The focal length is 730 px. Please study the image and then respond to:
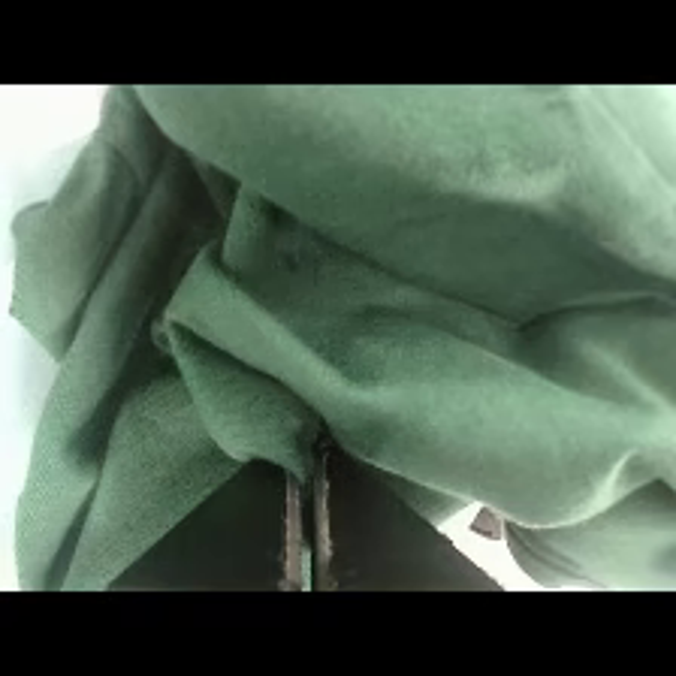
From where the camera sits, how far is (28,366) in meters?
0.172

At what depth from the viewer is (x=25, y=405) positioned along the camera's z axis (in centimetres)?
17.7

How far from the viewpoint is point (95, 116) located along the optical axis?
0.524 ft
